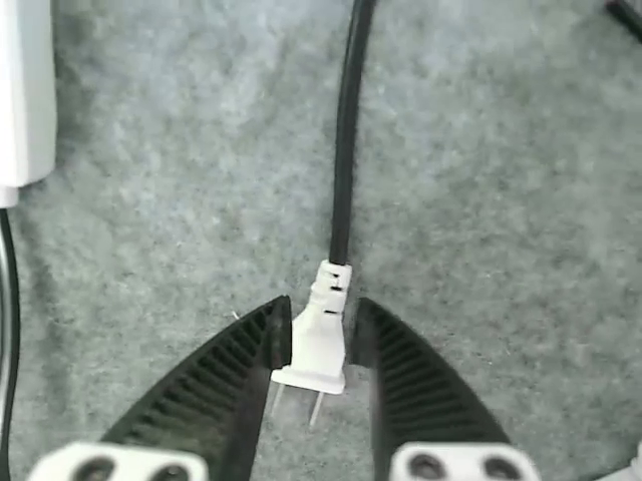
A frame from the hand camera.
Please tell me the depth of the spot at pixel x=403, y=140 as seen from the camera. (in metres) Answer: 0.131
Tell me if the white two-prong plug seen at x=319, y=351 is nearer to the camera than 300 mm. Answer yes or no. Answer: Yes
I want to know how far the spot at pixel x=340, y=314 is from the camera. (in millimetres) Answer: 138
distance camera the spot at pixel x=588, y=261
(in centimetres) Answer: 14.5
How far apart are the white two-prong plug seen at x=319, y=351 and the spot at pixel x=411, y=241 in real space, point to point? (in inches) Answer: 1.8
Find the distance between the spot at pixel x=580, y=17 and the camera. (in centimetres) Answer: 12.5
